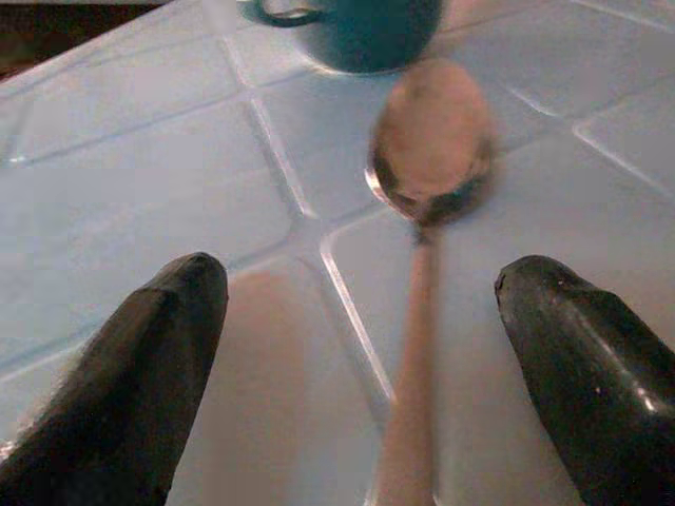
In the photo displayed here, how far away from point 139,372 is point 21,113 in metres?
0.213

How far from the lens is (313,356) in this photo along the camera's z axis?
10.5 centimetres

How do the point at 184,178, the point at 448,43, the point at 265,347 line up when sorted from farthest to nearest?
1. the point at 448,43
2. the point at 184,178
3. the point at 265,347

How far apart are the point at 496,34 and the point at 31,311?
0.234 m

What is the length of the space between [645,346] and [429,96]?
4.17 inches

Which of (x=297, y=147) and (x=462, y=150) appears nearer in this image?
(x=462, y=150)

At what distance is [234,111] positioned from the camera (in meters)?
0.193

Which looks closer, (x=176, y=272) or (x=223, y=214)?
(x=176, y=272)

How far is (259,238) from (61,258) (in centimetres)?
6.4

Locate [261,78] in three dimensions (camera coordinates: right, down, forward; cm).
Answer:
(-3.7, -8.3, 21.2)

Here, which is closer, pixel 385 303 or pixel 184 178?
pixel 385 303

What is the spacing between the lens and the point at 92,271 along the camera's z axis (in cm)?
13.1

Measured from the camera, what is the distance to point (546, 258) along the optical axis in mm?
92

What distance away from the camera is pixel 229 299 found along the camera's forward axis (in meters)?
0.119

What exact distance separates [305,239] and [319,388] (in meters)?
0.049

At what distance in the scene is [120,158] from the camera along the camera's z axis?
0.574ft

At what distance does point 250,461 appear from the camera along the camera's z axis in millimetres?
90

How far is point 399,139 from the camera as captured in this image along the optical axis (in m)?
0.139

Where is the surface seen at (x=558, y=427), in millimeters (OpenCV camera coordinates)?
(40, 32, 76)

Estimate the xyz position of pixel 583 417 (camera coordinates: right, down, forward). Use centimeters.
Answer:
(4.0, 2.8, 6.9)

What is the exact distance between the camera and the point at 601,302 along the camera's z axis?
0.072 meters

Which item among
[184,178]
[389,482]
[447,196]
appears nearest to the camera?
[389,482]

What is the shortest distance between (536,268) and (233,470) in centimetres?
7.6
